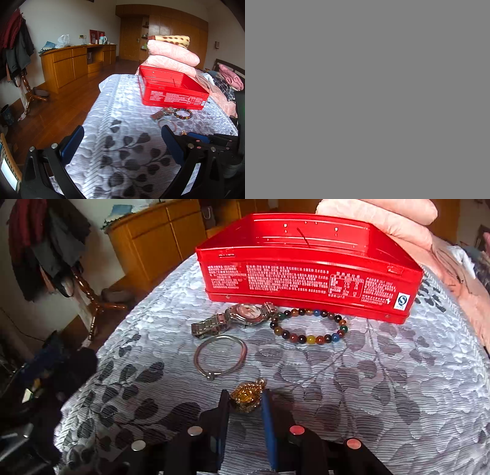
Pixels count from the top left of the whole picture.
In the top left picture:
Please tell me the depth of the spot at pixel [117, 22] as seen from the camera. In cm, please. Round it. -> approx. 295 cm
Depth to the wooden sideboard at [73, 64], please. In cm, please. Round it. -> approx. 137 cm
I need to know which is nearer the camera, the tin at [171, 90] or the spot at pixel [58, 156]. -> the spot at pixel [58, 156]
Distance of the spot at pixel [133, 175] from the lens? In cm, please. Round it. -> approx. 11 cm
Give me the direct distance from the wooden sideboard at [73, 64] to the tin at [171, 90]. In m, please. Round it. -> approx. 1.61 m
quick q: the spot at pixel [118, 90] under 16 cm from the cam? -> no
